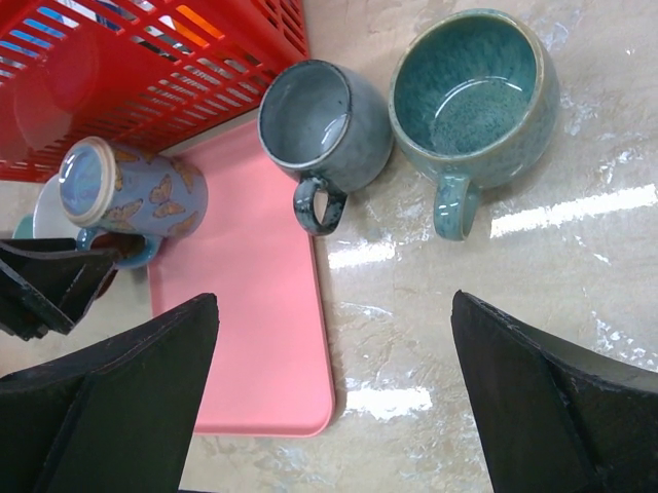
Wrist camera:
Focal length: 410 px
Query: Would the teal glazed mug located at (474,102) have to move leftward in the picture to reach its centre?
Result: Yes.
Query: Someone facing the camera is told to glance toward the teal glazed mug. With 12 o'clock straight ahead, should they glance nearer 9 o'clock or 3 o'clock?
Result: 9 o'clock.
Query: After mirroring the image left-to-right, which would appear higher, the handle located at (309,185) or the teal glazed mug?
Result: The teal glazed mug.
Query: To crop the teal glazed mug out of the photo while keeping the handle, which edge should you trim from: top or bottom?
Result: Top.
